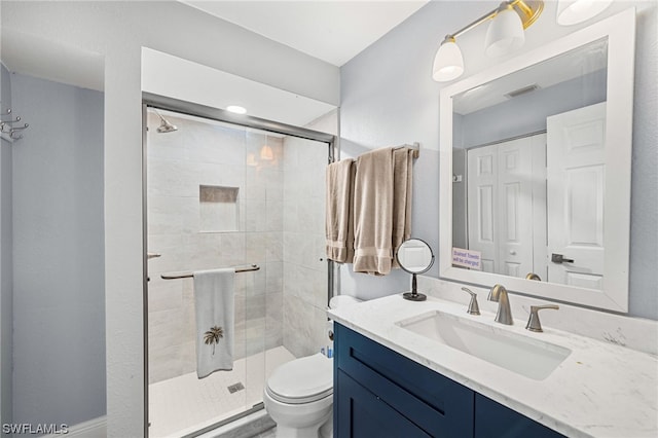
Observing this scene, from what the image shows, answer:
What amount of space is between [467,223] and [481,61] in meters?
0.73

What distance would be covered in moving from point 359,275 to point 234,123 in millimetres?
1290

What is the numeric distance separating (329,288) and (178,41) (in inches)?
71.3

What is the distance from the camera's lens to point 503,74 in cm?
113

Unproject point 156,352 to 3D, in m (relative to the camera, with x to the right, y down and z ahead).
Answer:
(-0.97, 0.75, 1.54)

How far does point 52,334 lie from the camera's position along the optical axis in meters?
1.54

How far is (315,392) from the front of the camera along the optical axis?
138 cm

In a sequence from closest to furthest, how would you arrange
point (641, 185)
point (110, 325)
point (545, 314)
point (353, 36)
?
point (641, 185) → point (545, 314) → point (110, 325) → point (353, 36)

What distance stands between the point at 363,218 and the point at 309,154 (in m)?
0.78

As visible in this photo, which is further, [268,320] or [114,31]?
[268,320]

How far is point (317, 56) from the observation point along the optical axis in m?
1.92

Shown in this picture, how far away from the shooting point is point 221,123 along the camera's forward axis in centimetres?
173

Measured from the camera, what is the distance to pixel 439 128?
1366 millimetres

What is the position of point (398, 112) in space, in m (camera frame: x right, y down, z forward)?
(0.40, -0.62, 1.59)

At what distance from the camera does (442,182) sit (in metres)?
1.35

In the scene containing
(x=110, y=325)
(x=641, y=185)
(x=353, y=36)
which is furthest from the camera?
(x=353, y=36)

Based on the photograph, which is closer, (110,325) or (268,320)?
(110,325)

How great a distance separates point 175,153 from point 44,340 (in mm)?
1259

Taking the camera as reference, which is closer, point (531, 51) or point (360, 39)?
point (531, 51)

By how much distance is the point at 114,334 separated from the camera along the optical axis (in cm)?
126

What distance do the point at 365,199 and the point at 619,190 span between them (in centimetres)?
101

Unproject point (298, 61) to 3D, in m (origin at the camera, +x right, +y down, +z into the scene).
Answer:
(-0.21, -1.08, 1.86)

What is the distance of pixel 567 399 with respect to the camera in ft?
1.92
